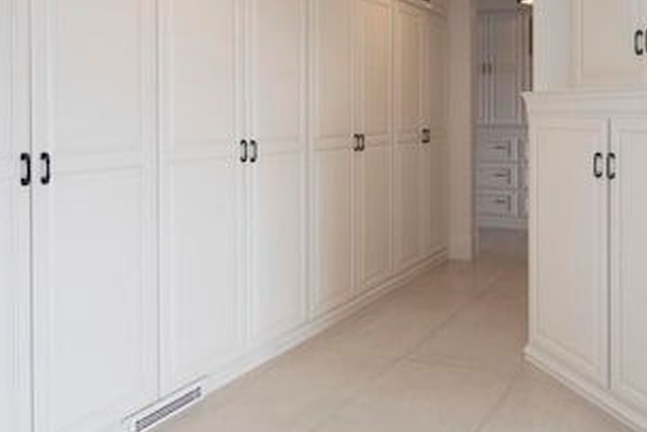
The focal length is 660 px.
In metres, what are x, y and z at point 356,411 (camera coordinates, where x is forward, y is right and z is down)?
(2.88, 0.16, 0.80)

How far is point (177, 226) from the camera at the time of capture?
2873 mm

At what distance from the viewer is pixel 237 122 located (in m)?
3.13

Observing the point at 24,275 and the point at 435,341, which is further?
the point at 435,341

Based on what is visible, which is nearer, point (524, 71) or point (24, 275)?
point (24, 275)

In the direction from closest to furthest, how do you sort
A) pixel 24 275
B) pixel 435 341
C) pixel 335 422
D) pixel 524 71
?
1. pixel 24 275
2. pixel 335 422
3. pixel 435 341
4. pixel 524 71

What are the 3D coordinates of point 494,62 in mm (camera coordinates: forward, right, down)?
(6703, 1823, -1629)

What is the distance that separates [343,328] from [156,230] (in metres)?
1.54

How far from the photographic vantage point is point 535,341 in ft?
10.7

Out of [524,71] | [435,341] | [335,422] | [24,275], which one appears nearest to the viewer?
[24,275]

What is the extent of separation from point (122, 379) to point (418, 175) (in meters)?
2.78

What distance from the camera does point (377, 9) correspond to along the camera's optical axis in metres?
4.21

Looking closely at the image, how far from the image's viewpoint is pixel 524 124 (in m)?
6.53

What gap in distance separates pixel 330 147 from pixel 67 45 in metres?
1.78

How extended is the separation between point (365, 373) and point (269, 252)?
76cm

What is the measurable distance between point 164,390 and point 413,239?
2461mm

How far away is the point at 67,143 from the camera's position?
2381mm

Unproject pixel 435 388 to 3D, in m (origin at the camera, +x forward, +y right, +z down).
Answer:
(3.05, 0.52, 0.77)

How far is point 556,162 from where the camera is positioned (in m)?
2.94

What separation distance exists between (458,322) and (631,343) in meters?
1.48

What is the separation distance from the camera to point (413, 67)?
15.5 ft

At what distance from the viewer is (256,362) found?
342cm
